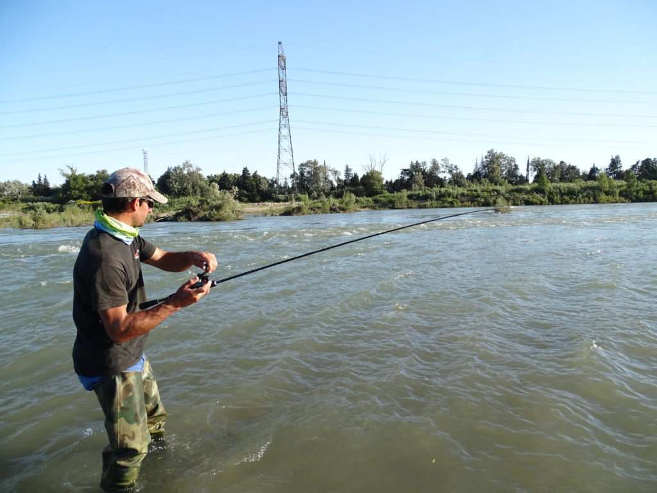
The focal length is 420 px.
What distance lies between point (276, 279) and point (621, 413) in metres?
7.47

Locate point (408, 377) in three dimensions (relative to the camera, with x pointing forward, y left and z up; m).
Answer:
(4.47, -0.85, -1.40)

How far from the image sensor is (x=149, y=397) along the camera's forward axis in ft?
10.7

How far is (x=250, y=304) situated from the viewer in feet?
25.7

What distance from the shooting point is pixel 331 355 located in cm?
518

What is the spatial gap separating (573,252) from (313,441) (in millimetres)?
12055

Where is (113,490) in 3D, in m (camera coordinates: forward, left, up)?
(2.80, 1.43, -1.63)

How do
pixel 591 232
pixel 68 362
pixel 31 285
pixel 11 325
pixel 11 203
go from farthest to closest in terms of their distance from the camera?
pixel 11 203 > pixel 591 232 > pixel 31 285 > pixel 11 325 > pixel 68 362

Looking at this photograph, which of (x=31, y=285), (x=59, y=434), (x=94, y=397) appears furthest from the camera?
(x=31, y=285)

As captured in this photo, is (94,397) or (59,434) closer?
(59,434)

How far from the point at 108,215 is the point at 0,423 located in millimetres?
2687

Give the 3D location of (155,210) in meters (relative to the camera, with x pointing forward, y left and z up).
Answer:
(41.25, 17.00, 3.50)

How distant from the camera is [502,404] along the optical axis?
3.84m

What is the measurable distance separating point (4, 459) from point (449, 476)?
3.41 metres

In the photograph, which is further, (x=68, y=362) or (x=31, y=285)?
(x=31, y=285)

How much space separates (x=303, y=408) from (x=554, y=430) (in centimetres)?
215

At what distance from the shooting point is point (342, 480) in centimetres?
294

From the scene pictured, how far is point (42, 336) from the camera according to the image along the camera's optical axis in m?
6.25

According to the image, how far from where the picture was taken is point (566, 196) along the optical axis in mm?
47219

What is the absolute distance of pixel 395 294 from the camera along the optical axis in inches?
317

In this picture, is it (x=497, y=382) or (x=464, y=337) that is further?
(x=464, y=337)

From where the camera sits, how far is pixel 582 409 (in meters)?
3.72

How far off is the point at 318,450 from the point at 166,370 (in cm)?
241
